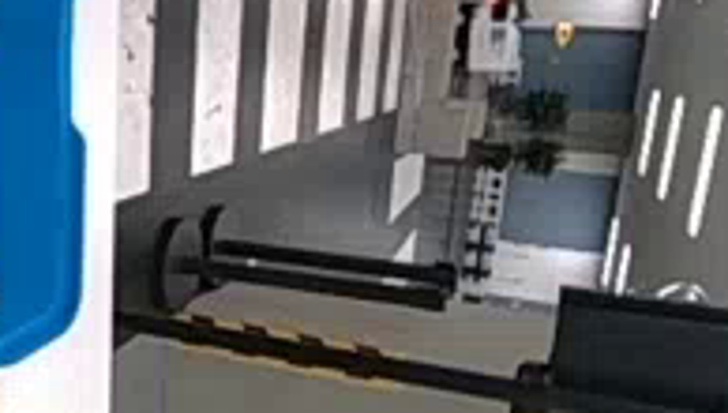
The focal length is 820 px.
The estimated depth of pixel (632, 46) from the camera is 501.2 inches.
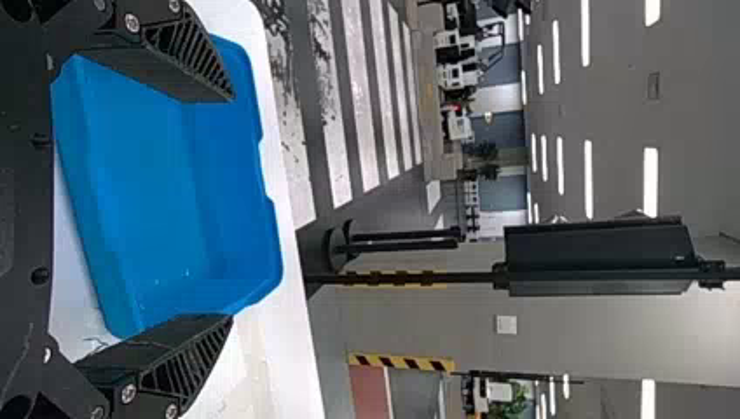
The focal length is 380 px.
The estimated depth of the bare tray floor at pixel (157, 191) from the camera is 17.6 inches.
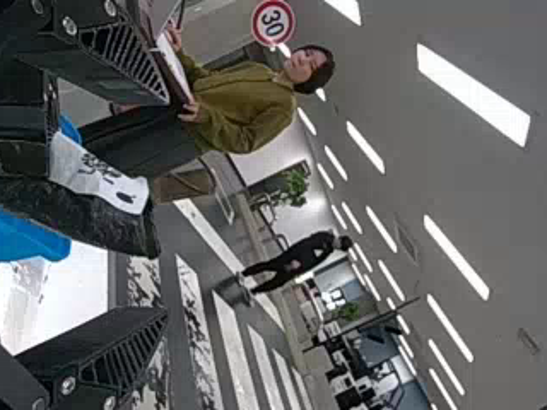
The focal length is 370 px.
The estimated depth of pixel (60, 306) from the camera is 22.8 inches.
